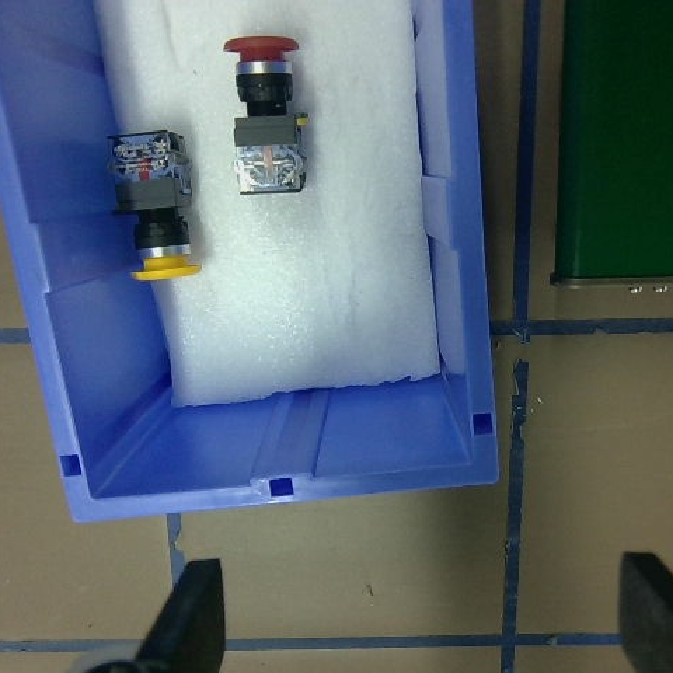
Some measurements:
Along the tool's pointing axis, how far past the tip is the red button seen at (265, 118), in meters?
~0.197m
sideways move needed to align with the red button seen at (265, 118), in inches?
2.6in left
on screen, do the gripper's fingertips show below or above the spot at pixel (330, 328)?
below
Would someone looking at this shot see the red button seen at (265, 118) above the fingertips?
yes
